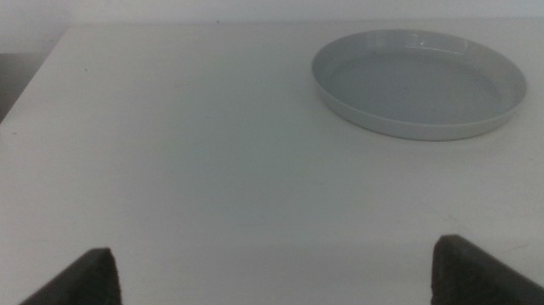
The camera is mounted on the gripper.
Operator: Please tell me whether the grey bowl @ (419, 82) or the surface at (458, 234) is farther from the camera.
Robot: the grey bowl @ (419, 82)
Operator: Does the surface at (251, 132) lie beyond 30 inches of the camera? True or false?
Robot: false
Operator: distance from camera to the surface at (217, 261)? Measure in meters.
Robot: 0.305 meters
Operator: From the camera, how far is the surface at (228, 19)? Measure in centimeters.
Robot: 61.9 centimeters
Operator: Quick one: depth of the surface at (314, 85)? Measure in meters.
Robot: 0.489 meters
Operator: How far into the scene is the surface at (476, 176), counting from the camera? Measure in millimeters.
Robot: 369 millimeters
